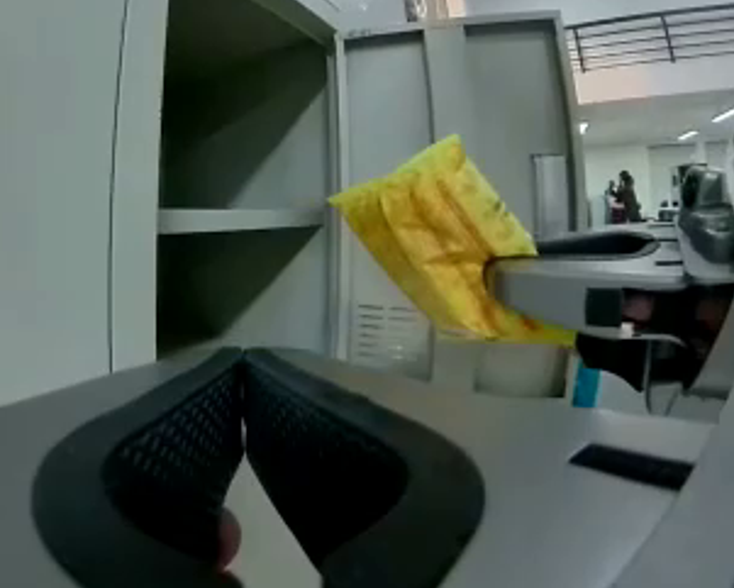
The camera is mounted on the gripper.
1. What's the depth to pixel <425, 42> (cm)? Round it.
Approximately 35 centimetres.
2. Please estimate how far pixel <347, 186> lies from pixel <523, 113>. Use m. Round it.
Approximately 0.21 metres.
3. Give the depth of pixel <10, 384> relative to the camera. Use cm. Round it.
Approximately 13 centimetres.
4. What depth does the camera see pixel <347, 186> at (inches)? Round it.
Approximately 16 inches.
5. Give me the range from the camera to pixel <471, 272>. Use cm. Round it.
Approximately 22 centimetres.
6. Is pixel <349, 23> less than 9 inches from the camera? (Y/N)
N.
